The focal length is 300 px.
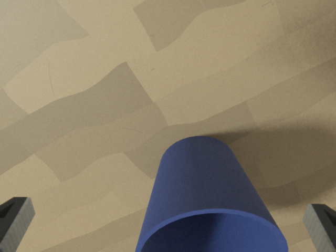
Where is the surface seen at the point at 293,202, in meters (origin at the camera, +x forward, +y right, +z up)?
(0.256, 0.108, -0.066)

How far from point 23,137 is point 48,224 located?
0.313 feet

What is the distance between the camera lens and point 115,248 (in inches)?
11.39

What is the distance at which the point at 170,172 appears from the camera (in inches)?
7.32

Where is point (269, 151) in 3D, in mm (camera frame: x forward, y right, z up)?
(226, 77, -20)

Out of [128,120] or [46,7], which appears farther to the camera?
[128,120]

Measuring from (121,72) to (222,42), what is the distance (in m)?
0.07

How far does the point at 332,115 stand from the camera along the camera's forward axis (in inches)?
8.23

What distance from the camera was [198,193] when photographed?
156 millimetres

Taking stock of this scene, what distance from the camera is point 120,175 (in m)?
0.24

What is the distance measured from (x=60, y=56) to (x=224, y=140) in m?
0.13

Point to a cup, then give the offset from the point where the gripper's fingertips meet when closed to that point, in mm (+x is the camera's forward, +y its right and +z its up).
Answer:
[205,189], offset (72, 20, -10)

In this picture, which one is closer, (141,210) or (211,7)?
(211,7)

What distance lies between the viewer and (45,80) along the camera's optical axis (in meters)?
0.19

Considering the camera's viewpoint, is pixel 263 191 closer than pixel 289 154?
No

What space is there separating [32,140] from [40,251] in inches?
5.36

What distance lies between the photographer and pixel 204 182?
0.537ft

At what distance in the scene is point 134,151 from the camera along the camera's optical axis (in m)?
0.23
